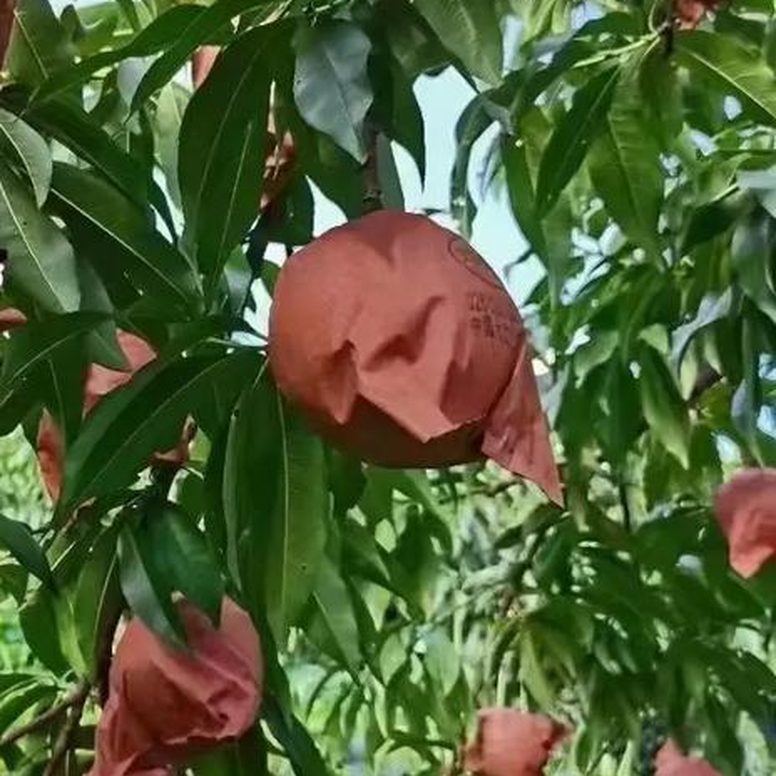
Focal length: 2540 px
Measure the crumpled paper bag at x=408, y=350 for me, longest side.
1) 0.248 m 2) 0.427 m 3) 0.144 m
3
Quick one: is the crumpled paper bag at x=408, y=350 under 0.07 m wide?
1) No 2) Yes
1
